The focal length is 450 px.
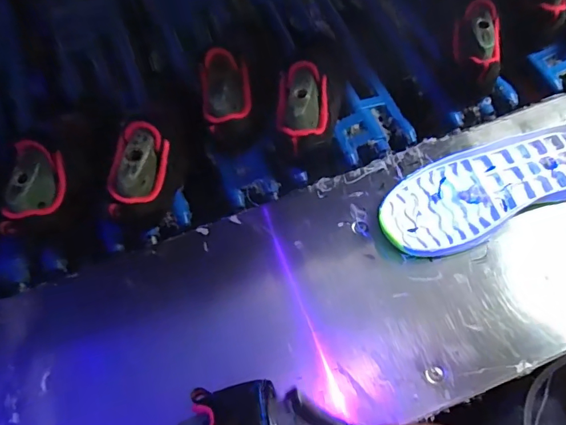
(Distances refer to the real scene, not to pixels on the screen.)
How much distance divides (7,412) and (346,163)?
40.9 cm

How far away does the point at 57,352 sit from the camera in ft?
1.35

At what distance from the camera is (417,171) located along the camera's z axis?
0.46 meters

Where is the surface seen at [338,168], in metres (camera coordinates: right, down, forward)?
(0.066, -0.052, 0.530)

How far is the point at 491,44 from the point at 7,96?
589 millimetres

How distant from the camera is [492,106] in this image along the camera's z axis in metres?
0.54

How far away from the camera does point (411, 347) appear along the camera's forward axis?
0.39 metres

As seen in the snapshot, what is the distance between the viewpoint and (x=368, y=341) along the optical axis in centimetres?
39.2

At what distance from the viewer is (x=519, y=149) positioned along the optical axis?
1.494 ft

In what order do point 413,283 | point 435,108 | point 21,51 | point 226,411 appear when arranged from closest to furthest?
1. point 226,411
2. point 413,283
3. point 435,108
4. point 21,51

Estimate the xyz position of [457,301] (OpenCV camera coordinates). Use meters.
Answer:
(0.160, 0.082, 0.403)

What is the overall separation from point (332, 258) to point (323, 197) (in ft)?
0.22

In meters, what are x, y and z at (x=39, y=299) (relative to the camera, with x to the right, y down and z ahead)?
(-0.228, 0.083, 0.431)

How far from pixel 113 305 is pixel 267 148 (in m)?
0.23

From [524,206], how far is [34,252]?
50.6cm

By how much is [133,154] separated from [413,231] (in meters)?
0.28

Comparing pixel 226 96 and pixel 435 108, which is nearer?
pixel 226 96

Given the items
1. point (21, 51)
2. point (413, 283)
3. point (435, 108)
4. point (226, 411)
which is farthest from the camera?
point (21, 51)

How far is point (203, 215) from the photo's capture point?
52.5cm

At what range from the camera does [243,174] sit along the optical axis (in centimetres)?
52.3

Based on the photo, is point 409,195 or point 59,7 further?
point 59,7

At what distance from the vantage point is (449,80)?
0.55 metres
